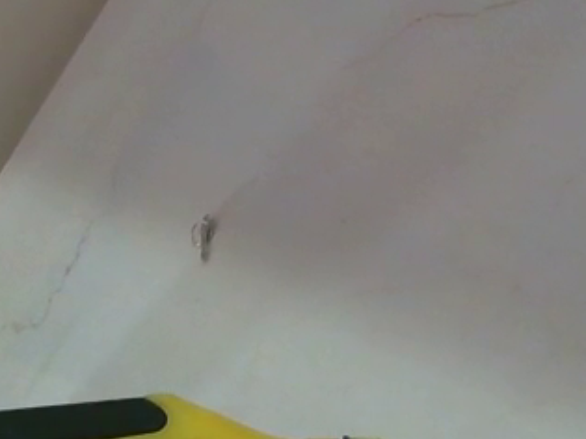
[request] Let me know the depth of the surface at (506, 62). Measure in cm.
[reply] 35.5cm
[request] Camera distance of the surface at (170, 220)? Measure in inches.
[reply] 18.7in
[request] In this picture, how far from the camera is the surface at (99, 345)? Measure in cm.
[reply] 45.9cm
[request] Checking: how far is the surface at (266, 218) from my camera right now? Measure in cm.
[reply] 41.5cm
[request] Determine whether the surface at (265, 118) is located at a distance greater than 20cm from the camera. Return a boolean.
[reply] true
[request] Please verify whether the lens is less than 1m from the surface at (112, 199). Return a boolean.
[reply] true
